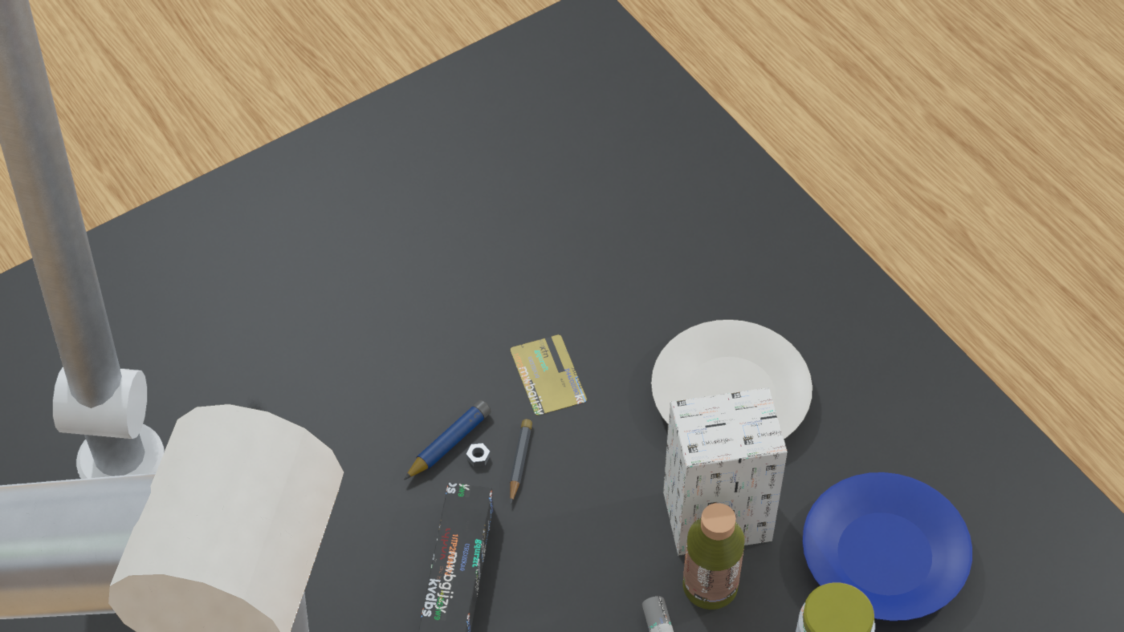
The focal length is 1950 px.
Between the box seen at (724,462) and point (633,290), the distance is 0.35 m.
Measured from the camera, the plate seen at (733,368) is 1.95 m away.
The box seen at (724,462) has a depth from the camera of 1.70 m.
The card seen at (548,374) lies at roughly 1.95 m from the camera.
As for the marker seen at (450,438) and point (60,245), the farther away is the marker seen at (450,438).
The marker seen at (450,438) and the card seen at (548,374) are 0.13 m apart.
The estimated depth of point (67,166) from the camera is 1.56 m.
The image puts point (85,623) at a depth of 1.79 m.
